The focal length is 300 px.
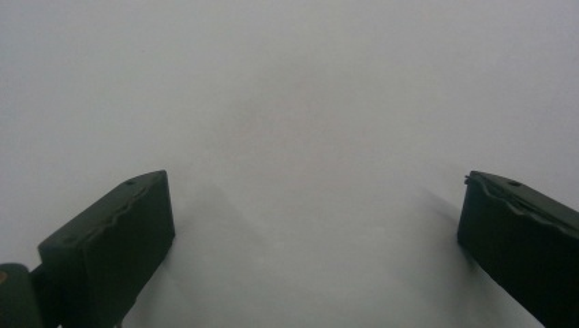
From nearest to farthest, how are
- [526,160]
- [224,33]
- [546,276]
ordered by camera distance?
[546,276]
[526,160]
[224,33]

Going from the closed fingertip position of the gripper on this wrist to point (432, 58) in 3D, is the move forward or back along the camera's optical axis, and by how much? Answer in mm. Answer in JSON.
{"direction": "forward", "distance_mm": 22}

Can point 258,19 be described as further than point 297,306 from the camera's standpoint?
Yes

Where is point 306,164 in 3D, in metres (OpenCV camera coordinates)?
(0.006, 0.000, 0.109)

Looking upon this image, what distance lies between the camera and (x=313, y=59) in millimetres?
134

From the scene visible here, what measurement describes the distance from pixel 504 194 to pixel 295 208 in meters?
0.059

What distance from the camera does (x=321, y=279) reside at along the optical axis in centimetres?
9.1

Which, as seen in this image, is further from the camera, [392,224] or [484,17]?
[484,17]

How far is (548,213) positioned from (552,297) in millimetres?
17

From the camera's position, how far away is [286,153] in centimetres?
11.1

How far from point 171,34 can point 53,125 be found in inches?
2.52

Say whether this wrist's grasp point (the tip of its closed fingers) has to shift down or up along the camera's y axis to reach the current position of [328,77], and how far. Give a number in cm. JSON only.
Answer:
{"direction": "up", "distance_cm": 4.4}

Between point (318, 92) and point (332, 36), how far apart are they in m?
0.035

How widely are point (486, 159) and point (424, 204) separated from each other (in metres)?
0.033

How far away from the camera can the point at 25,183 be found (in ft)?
0.347

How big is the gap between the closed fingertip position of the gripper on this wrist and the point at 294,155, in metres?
0.012

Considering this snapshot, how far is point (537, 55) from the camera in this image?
0.442ft

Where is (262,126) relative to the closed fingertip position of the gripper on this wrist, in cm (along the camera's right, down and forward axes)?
(-1.9, -2.1, 0.4)

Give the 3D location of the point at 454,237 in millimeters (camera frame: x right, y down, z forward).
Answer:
(54, 24, 97)

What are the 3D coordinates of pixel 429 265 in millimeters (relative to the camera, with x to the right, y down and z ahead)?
(44, 32, 93)

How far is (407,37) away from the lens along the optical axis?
0.460 ft

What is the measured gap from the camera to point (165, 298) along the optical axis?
0.089m

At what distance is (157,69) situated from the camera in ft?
0.430

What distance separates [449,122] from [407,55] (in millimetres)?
38

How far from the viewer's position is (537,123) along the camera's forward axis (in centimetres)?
11.8

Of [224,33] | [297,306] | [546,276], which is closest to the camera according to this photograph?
[546,276]

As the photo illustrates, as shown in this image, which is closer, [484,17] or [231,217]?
[231,217]
